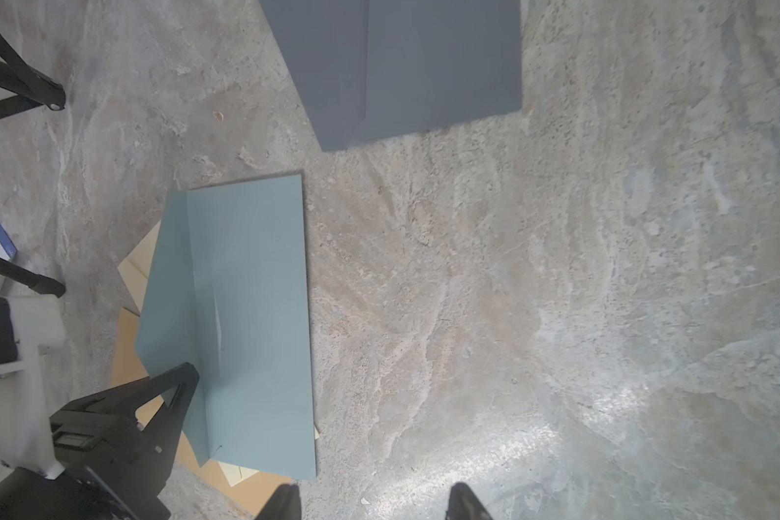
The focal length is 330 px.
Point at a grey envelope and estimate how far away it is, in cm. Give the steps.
Location: (413, 63)
Edge pixels: (290, 73), (521, 73)
Size in pixels = 521 - 290 = 231 px
True size: about 15.5 cm
Distance from the camera = focal length * true size / size in pixels = 330 * 15.5 / 231 = 22.1 cm
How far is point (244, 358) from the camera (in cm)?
28.0
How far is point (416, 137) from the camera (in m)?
0.214
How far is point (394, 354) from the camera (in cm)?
23.5
